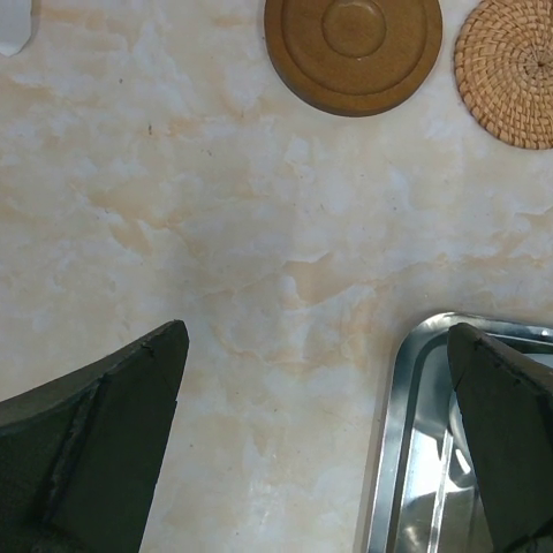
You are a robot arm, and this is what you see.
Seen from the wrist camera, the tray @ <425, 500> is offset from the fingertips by 7 cm to the right.
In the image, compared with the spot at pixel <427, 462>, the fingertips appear higher.
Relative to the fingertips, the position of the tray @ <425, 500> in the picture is lower.
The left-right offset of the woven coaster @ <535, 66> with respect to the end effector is 14 cm to the right.
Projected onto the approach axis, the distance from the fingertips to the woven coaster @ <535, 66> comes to 21 cm.
